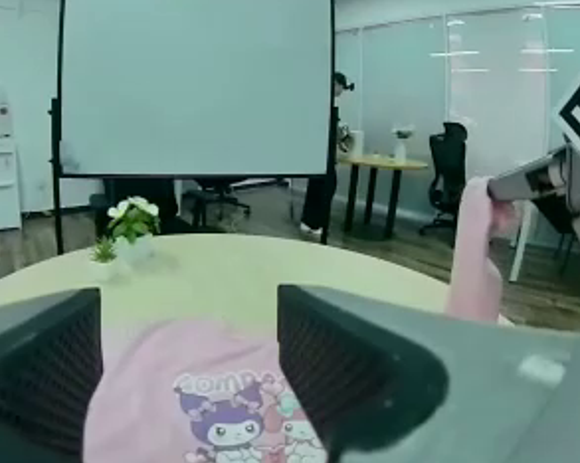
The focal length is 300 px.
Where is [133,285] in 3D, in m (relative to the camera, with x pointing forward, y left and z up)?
(0.550, 0.297, -0.122)

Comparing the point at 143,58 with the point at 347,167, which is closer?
the point at 143,58

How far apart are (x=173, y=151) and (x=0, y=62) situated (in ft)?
7.447

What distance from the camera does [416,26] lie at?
10.213ft

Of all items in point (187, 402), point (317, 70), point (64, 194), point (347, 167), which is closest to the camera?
point (187, 402)

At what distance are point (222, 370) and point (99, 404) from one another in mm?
162

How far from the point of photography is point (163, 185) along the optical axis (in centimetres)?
162.5

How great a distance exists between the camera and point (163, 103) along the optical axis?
39.39 inches

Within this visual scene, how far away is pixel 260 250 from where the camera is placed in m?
0.808

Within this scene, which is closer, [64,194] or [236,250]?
[236,250]

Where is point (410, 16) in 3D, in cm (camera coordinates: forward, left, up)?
(310.3, -164.3, 240.9)

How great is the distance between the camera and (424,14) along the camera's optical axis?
301.2 centimetres

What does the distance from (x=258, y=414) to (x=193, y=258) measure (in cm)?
43.9

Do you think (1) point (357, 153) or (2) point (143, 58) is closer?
(2) point (143, 58)

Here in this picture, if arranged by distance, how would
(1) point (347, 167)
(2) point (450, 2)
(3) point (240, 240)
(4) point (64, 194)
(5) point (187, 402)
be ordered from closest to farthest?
(5) point (187, 402)
(3) point (240, 240)
(4) point (64, 194)
(2) point (450, 2)
(1) point (347, 167)

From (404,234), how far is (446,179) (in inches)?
26.93

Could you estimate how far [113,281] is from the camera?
0.544 metres

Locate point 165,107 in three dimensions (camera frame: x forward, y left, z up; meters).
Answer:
(1.010, 0.465, 0.468)

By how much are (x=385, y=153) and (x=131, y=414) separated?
3946mm

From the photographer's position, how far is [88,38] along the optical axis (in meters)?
0.771

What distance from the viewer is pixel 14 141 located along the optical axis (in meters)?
1.809

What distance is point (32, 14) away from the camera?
60.28 inches

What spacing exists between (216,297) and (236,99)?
0.854m
